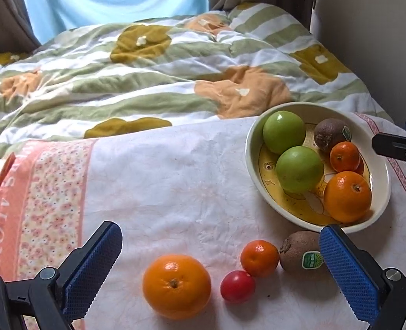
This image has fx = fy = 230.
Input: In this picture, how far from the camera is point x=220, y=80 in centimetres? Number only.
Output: 70.5
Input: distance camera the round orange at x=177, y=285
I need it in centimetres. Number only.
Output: 16.9
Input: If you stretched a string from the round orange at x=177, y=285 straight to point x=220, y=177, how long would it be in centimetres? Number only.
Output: 14.8
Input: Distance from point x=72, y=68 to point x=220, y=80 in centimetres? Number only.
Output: 60.3
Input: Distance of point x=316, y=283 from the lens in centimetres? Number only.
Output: 20.1
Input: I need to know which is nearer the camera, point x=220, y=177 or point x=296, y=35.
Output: point x=220, y=177
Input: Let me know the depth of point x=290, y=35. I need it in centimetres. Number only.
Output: 82.9
